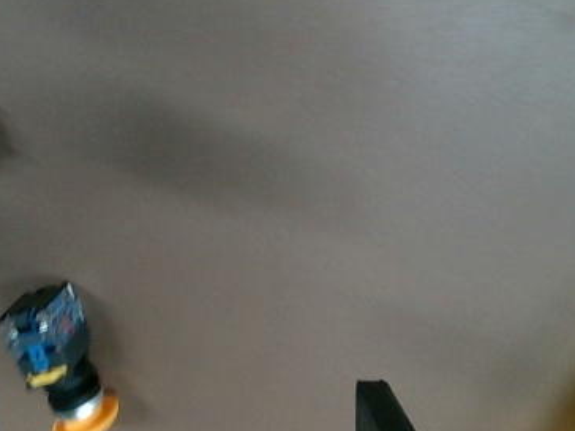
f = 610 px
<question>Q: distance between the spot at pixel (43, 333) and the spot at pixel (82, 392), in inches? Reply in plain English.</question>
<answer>The estimated distance from the spot at pixel (82, 392) to the spot at pixel (43, 333) is 1.7 in.</answer>
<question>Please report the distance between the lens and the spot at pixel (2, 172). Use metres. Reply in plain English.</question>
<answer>Relative to the camera, the spot at pixel (2, 172) sits at a depth of 0.313 m.</answer>
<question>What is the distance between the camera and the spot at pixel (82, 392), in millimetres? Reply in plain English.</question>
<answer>In camera coordinates, the spot at pixel (82, 392) has a depth of 325 mm.</answer>
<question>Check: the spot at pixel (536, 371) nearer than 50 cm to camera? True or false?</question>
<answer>true</answer>
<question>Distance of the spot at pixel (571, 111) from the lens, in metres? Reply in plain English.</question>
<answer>The range from the camera to the spot at pixel (571, 111) is 0.286 m.</answer>
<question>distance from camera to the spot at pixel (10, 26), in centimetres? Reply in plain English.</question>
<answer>The estimated depth of the spot at pixel (10, 26) from the camera is 28.7 cm.</answer>
